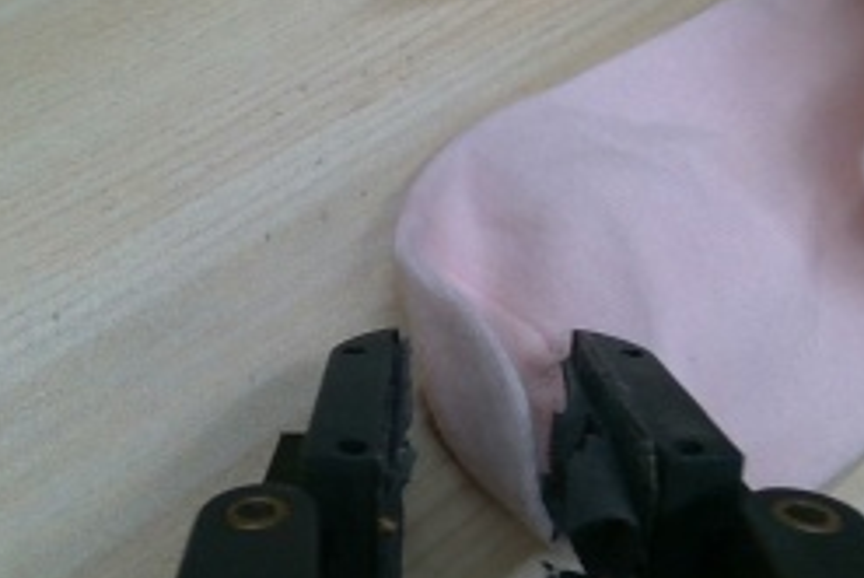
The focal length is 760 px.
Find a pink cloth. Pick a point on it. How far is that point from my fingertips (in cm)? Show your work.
Where the fingertips would meet: at (484, 408), depth ≈ 11.4 cm
Pink cloth: at (781, 204), depth ≈ 13.4 cm
Ahead = object depth - fingertip depth = 13.4 - 11.4 = 2.0 cm
Right of the fingertips ≈ 5.5 cm
Down from the fingertips ≈ -3.5 cm
Total distance = √(ahead² + right² + down²) = √(2.0² + 5.5² + (-3.5)²) = 6.8 cm
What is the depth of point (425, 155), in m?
0.130
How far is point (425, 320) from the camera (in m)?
0.101
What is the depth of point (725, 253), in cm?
12.8
